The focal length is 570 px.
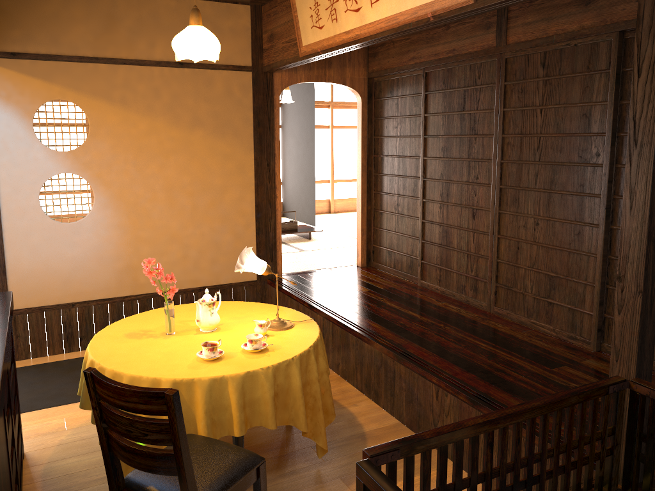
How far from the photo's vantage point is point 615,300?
2.22m

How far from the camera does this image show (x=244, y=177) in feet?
17.7

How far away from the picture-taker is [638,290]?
2.13 metres

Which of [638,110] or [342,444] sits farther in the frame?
[342,444]

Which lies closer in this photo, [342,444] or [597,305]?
[342,444]

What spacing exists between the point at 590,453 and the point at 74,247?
13.8ft

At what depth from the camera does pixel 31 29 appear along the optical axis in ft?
14.6

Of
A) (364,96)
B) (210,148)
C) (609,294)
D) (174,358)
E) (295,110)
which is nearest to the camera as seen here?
(174,358)

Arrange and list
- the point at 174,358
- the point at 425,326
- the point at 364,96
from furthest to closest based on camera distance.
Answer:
the point at 364,96, the point at 425,326, the point at 174,358

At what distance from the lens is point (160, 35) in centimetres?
489

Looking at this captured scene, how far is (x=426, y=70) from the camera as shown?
5016 mm

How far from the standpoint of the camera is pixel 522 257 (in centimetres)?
421

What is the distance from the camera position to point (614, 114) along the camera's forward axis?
3453 mm

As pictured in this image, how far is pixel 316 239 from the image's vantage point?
7.89 metres

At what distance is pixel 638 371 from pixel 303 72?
4206mm

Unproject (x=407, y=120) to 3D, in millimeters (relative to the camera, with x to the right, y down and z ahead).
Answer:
(763, -1041, 5435)

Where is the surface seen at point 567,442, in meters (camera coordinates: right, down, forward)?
(0.84, 0.75, 1.98)

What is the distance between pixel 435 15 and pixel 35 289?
3.81 meters

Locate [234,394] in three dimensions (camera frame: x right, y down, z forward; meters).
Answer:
(-0.45, 0.79, 2.72)

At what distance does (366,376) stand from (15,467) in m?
2.22

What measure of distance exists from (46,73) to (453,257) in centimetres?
367

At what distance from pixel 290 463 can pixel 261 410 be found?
1.92 feet

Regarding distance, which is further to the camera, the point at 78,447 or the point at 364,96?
the point at 364,96
